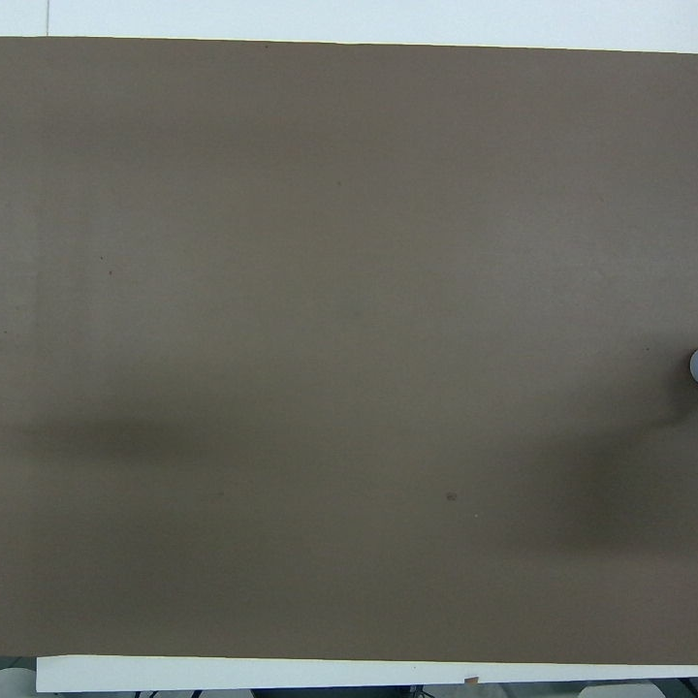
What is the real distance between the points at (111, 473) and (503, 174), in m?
0.641
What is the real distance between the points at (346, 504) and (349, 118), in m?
0.507
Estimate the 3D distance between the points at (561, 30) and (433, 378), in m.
0.501
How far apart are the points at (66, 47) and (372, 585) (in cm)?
80.8
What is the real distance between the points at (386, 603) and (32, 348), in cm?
55.1
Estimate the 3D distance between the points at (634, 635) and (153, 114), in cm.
90.8
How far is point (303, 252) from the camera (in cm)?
86.5
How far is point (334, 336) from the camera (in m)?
0.850
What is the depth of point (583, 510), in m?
0.837
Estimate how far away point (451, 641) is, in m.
0.818
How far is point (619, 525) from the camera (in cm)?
83.8
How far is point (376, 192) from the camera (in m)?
0.873
